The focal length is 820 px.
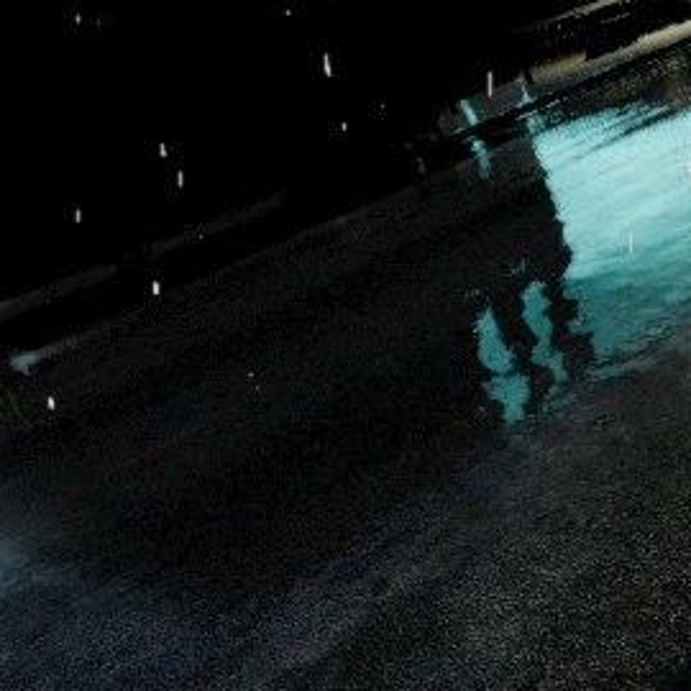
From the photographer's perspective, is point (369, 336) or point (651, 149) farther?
point (651, 149)

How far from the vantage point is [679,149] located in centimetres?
1049

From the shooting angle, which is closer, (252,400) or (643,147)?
(252,400)

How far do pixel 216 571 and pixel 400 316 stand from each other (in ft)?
12.5

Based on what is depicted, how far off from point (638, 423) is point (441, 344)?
2702mm

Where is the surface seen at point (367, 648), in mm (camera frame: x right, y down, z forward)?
(125, 1325, 3693)

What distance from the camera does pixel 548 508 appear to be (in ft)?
13.3

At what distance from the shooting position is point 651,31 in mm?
31227

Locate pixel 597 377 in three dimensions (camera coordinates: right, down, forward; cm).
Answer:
(166, 21, 517)

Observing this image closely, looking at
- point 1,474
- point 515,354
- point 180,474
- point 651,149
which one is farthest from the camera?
point 651,149

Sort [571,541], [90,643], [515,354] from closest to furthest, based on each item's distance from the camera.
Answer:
[571,541]
[90,643]
[515,354]

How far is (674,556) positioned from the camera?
331 cm

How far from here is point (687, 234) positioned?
711 centimetres

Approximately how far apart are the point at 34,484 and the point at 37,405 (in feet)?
9.33

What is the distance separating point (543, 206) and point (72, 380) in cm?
616

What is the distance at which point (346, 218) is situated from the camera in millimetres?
15102

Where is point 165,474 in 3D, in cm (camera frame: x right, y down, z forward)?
(-127, 96, 667)

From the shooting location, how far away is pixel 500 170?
557 inches

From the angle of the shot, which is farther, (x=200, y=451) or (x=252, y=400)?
(x=252, y=400)

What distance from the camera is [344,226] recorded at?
14413mm

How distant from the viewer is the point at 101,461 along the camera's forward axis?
756cm

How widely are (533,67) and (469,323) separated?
1293 inches

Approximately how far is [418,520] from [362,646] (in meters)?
0.91
